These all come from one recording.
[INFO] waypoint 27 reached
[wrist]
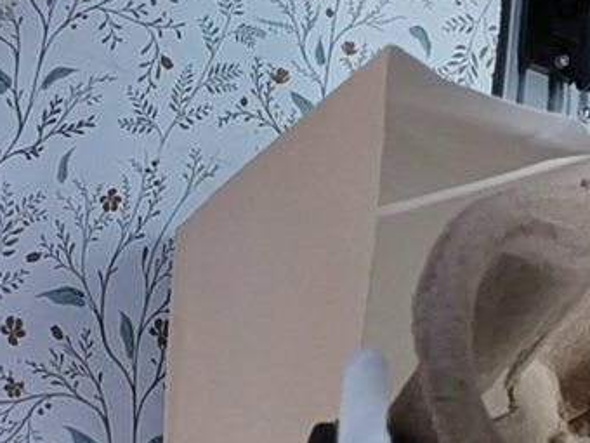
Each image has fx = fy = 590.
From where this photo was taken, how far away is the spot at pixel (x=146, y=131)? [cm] 38.0 centimeters.
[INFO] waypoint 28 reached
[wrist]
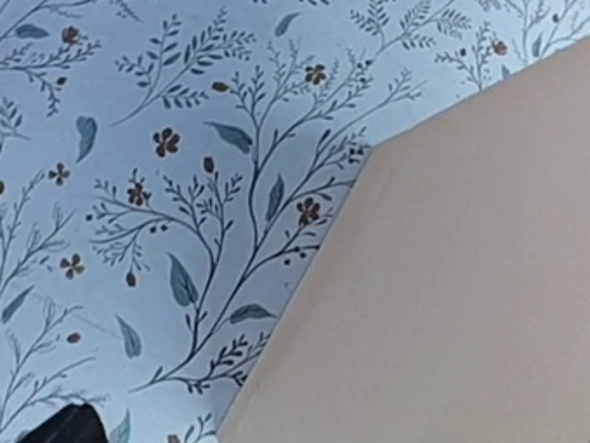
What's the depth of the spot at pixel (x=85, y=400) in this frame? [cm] 32.8 centimeters.
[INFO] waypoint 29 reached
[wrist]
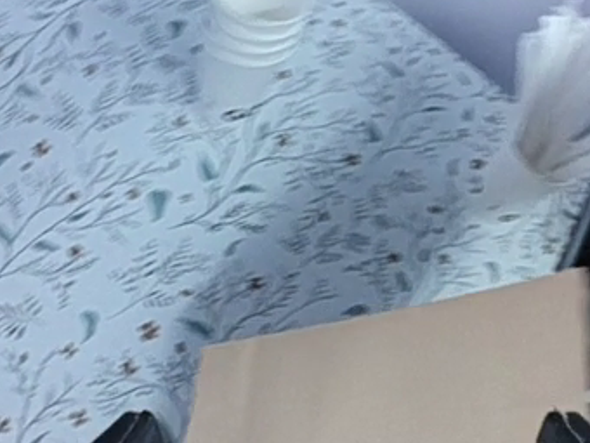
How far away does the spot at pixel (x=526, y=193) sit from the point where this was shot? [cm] 56.0 centimeters.
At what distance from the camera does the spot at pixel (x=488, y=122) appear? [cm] 70.3 centimeters.
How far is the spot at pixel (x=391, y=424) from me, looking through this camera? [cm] 28.3 centimeters.
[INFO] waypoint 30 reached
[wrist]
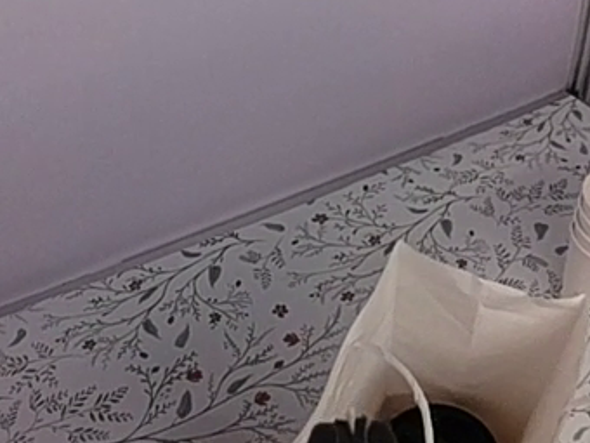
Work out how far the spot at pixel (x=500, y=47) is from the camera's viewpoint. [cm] 79.0 centimeters.
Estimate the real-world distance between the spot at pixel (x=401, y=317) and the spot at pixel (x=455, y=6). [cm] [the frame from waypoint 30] 50.5 centimeters.
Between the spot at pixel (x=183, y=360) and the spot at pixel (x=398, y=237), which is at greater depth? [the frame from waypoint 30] The spot at pixel (x=398, y=237).
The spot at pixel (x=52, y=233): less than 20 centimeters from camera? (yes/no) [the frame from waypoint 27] No.
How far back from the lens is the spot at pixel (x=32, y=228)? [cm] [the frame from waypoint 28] 33.0 centimeters.
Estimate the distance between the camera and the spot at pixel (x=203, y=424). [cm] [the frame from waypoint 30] 54.4 centimeters.
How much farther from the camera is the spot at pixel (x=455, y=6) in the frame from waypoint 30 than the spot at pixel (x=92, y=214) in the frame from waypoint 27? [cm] 34.0 centimeters.
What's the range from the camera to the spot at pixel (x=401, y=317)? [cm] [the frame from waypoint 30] 35.3 centimeters.
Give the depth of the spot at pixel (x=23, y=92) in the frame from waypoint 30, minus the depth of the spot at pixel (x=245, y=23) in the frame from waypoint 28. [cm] 16.7 centimeters.
